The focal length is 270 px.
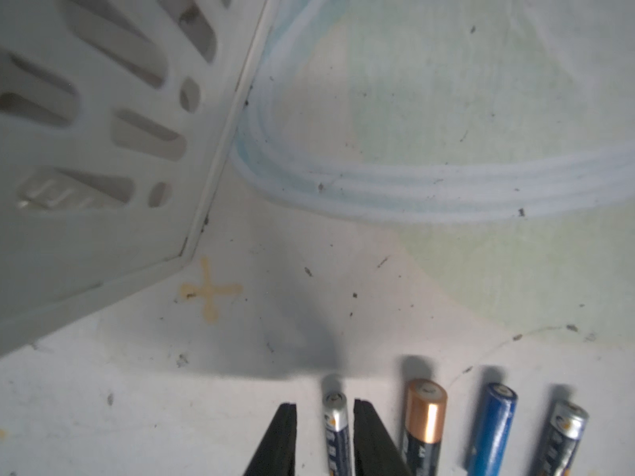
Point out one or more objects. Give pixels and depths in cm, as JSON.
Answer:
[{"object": "slim dark battery", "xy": [335, 428], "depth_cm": 10.2}]

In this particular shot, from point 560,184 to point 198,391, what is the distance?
0.514 ft

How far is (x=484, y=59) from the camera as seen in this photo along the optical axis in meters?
0.088

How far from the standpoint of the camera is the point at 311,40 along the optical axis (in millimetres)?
89

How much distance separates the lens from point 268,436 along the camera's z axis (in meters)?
0.073

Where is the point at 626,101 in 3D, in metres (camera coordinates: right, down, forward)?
(0.103, -0.042, 0.088)

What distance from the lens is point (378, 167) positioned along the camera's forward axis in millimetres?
94

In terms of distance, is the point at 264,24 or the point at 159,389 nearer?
the point at 264,24

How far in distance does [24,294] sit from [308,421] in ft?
0.333

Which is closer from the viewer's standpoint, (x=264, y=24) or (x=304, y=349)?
(x=264, y=24)

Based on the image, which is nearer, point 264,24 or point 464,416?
point 264,24

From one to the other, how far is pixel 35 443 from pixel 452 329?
185mm

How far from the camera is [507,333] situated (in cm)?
10.1

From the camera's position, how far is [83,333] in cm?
10.8

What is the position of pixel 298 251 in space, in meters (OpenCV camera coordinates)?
(-0.007, 0.005, 0.100)

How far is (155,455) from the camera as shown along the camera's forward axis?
0.379ft

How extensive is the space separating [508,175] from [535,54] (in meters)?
0.036

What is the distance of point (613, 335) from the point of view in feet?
0.326
